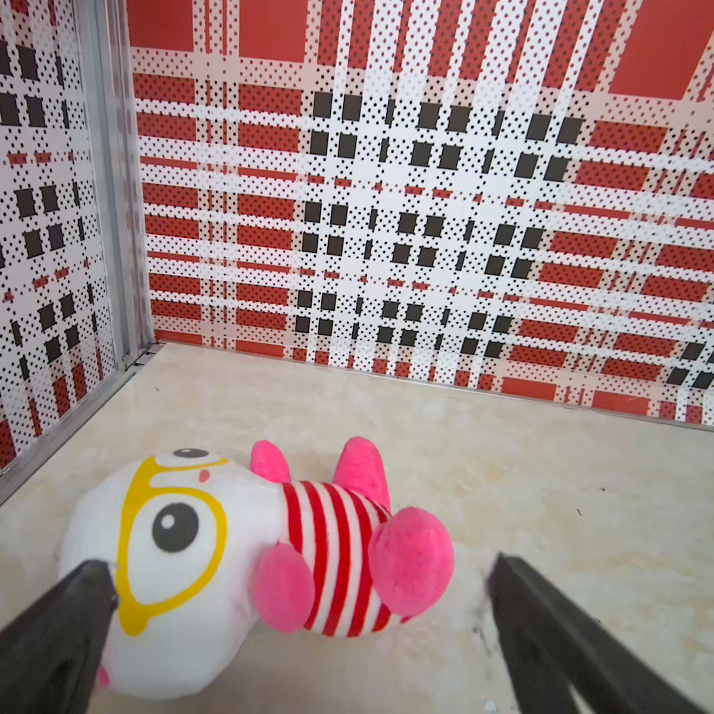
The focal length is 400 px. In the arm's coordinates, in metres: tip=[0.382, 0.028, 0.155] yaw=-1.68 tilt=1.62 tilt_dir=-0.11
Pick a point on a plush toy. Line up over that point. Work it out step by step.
Plush toy: at (224, 544)
Where the gripper would land: below the image
Offset right in the image ≈ -0.028 m
Offset up in the image ≈ 0.066 m
Image right, in the arm's axes = (cos(yaw), sin(yaw)) = (cos(-1.68), sin(-1.68)) = (-0.109, -0.994)
Image up, in the arm's axes = (-sin(yaw), cos(yaw)) = (0.994, -0.109)
Move = offset right * image right + offset up * image up = -0.028 * (-0.109, -0.994) + 0.066 * (0.994, -0.109) = (0.069, 0.021) m
New position = tip + move = (0.382, 0.028) + (0.069, 0.021) = (0.451, 0.049) m
Length of the move = sqrt(0.069^2 + 0.021^2) = 0.072 m
Lined up before moving (within 0.02 m)? 0.072 >= 0.02, so no
